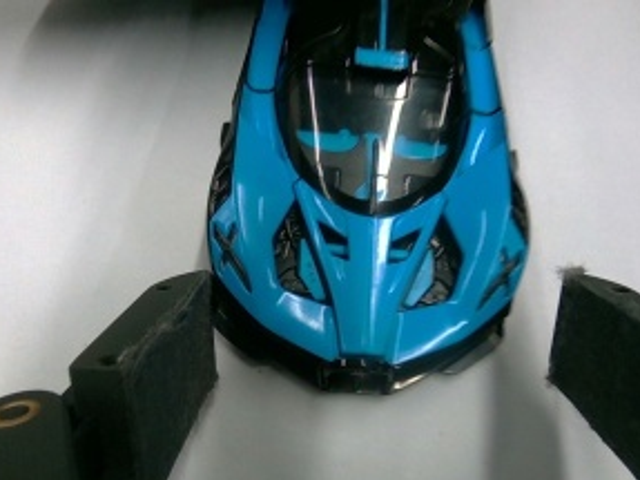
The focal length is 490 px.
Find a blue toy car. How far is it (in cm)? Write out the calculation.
Position in the image: (369, 222)
Edges: (210, 196), (520, 196)
Apparent size = 520 - 210 = 310 px
Physical size ~ 6.2 cm
Distance = focal length * physical size / apparent size = 490 * 6.2 / 310 = 9.8 cm
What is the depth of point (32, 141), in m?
0.132
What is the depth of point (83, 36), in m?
0.150
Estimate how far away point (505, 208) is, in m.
0.095
